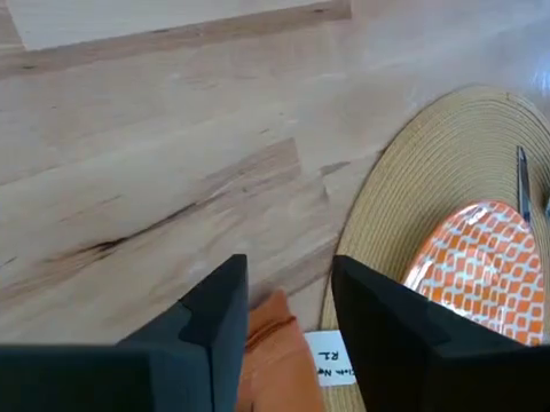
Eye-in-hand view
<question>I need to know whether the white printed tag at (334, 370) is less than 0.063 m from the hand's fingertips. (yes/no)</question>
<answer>no</answer>
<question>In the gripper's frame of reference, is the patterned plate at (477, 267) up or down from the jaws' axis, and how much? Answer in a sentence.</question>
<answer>The TCP, moving up or down in the tool frame to center on the patterned plate at (477, 267), needs to go 9 cm down.</answer>
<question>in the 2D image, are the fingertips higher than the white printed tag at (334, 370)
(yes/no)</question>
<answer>Yes.</answer>
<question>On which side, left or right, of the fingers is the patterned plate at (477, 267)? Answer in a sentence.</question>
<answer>In this image, the patterned plate at (477, 267) sits on the gripper's right.</answer>
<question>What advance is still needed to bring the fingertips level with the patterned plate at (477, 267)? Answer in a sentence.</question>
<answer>Along the tool axis, the patterned plate at (477, 267) sits beyond the tool tip by 16 cm.</answer>
